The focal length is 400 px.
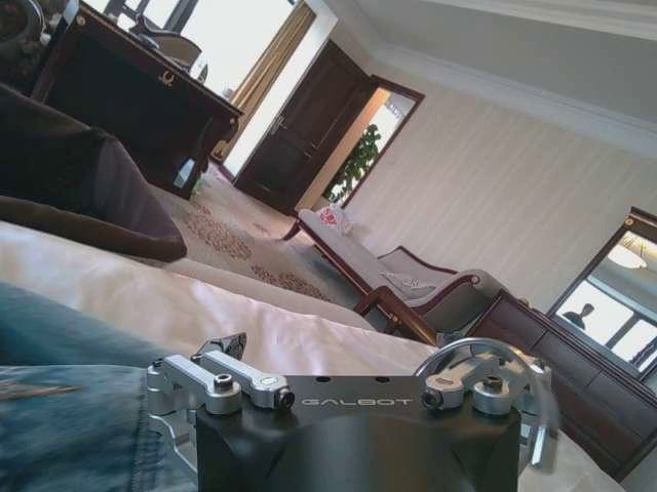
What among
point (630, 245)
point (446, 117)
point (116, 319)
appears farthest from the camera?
point (446, 117)

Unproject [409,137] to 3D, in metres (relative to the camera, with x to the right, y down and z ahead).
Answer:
(0.919, -1.196, 4.329)

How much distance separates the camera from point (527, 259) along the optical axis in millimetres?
3223

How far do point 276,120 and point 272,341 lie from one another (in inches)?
173.27

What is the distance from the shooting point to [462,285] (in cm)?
276.9

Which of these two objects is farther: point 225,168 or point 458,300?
point 225,168

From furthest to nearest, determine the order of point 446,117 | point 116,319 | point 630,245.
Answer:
1. point 446,117
2. point 630,245
3. point 116,319

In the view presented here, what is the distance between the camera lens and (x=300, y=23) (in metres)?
4.77

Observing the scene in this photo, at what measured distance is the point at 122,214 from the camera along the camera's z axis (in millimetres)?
685

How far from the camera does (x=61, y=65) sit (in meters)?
2.30

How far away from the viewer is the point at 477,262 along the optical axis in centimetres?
346.8

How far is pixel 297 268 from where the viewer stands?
11.283ft

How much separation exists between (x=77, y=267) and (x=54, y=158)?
1.564 feet

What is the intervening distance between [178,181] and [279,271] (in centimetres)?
105.6

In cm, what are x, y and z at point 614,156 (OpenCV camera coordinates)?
(222.4, -70.7, 304.5)

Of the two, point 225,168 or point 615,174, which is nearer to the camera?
point 615,174

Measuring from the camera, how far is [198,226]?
278.9 cm

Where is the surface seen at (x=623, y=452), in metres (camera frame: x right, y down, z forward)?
(1.642, 1.122, 2.181)

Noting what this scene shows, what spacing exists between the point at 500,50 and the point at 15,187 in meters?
3.67

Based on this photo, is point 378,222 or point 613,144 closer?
point 613,144

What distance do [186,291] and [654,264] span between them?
3232mm

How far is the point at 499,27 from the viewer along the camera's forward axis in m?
3.06

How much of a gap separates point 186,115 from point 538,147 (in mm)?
2893
